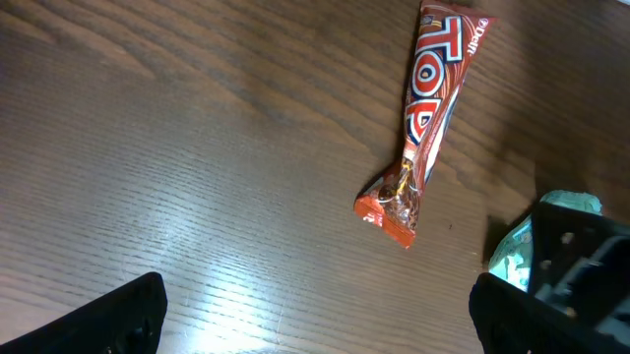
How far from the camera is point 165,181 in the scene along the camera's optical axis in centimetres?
22.9

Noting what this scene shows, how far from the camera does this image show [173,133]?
223 mm

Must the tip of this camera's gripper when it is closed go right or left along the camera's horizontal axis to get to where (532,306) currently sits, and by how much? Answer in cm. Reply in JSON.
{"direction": "right", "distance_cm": 4.9}

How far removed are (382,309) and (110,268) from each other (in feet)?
0.728

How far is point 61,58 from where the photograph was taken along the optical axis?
0.202 m

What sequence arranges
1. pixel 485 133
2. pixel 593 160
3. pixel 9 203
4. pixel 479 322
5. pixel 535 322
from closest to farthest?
pixel 535 322 → pixel 479 322 → pixel 9 203 → pixel 485 133 → pixel 593 160

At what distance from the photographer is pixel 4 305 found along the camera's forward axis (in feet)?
0.741

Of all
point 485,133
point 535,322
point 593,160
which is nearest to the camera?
point 535,322

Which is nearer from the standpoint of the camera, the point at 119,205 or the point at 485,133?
the point at 119,205

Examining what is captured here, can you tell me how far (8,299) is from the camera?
22.6 cm

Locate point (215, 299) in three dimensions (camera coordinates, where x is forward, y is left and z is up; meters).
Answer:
(0.254, 0.082, -0.097)

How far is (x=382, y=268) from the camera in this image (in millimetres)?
275

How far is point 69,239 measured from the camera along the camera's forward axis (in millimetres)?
225

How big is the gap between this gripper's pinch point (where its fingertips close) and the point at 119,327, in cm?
5.0

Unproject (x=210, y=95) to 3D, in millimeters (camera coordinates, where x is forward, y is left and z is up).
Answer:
(223, 75, 57)

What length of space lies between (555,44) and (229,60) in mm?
263

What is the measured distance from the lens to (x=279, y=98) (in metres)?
0.231

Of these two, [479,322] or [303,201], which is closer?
[479,322]

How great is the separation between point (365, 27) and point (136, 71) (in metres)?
0.162

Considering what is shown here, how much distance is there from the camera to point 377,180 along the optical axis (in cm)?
25.0

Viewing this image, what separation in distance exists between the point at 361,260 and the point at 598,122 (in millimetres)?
246

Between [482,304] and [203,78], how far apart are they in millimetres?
209

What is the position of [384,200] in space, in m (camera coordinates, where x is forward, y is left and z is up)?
(0.235, -0.049, -0.016)

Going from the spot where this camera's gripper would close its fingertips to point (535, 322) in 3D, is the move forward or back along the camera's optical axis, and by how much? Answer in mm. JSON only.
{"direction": "back", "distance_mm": 28}

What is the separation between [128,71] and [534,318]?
0.805 feet

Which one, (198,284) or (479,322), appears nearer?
(479,322)

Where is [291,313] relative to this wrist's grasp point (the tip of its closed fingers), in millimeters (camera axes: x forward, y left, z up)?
(173, 21, -80)
